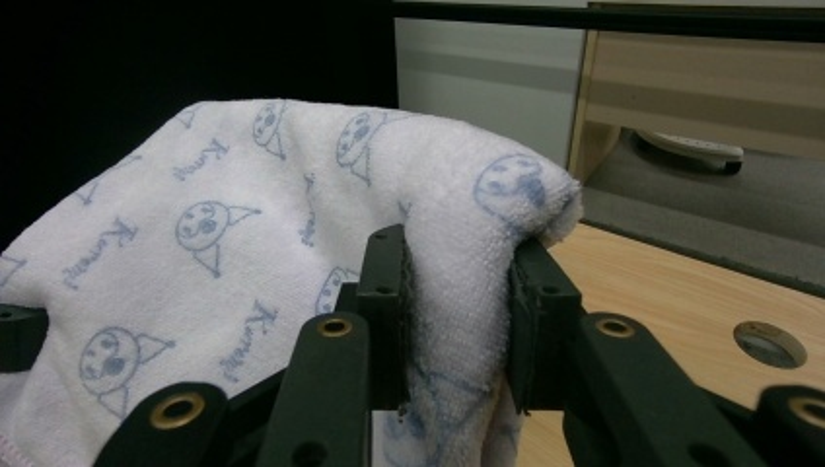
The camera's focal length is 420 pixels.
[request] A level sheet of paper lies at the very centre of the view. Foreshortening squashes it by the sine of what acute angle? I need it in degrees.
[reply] 35 deg.
